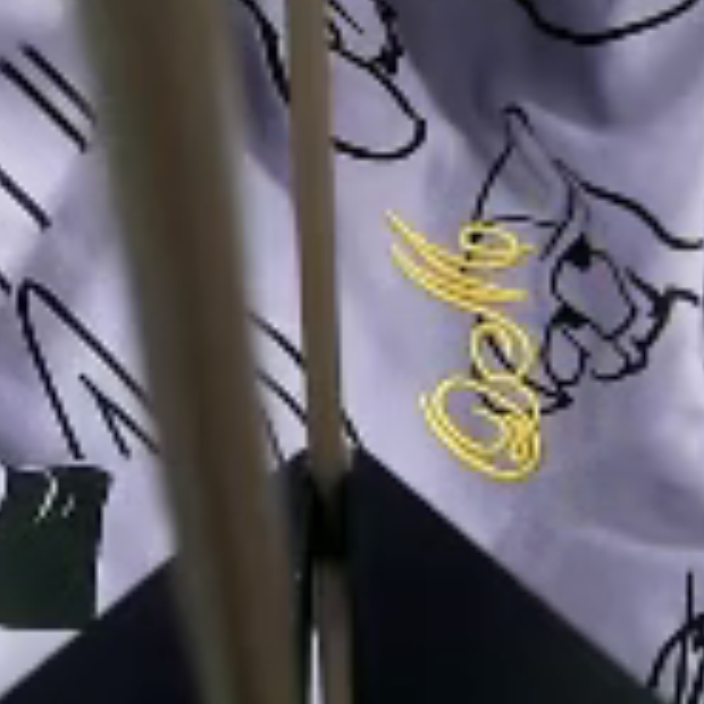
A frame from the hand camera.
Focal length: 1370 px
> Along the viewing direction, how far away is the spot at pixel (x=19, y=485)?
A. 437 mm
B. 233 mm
B
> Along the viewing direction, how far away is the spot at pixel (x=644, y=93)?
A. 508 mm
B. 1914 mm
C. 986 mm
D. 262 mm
D
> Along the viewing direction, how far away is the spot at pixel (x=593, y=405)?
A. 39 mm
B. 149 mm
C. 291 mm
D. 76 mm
C
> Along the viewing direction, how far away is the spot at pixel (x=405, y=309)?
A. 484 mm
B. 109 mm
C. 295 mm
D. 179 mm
C
